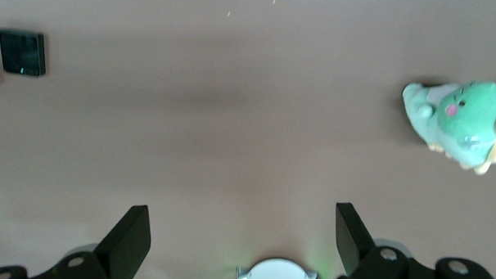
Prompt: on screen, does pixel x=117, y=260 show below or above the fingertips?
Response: below

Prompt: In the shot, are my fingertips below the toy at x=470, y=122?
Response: yes

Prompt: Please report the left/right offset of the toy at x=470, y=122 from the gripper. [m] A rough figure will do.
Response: 0.30m right

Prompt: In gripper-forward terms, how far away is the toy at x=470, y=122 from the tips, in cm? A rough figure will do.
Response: 27cm

